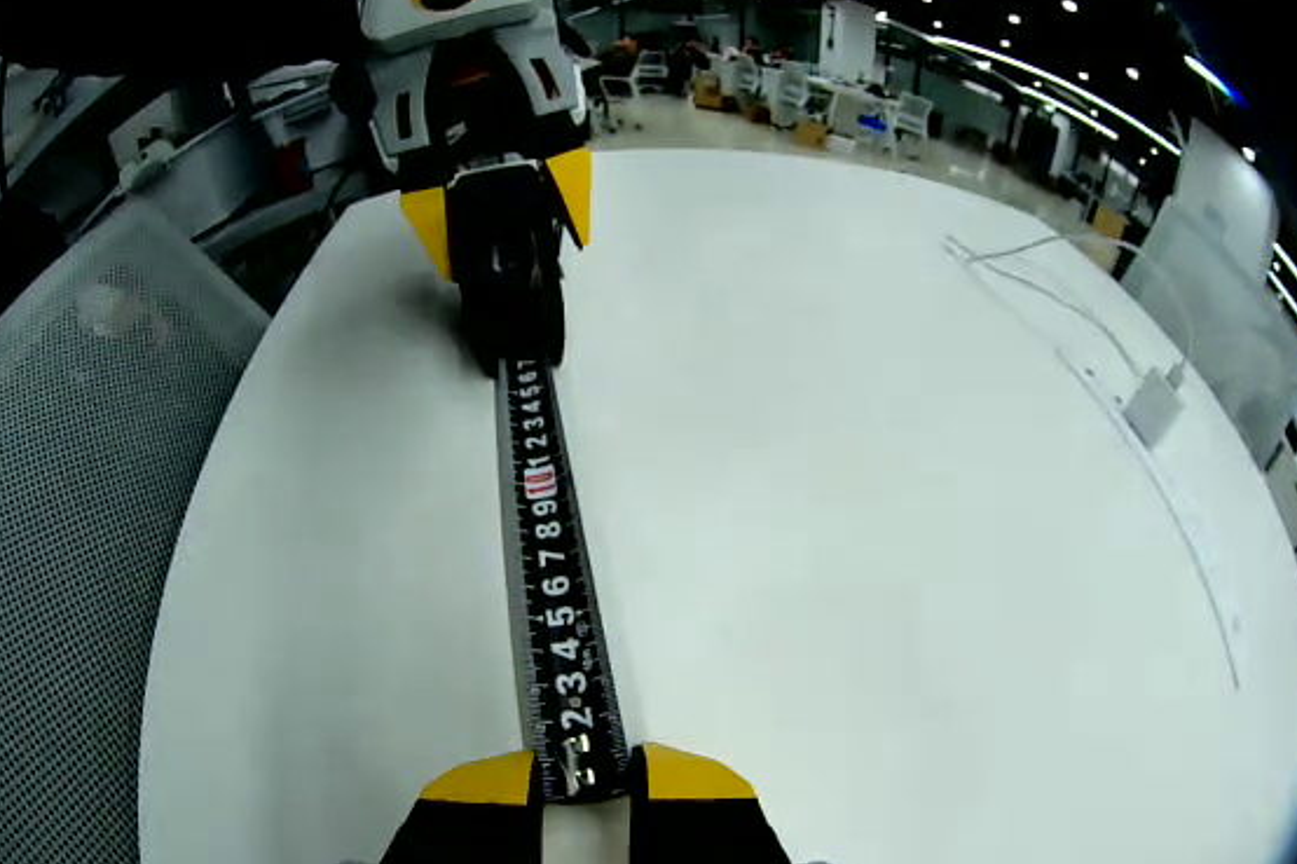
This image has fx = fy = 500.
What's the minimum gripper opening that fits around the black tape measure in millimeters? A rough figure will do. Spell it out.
twenty-three millimetres
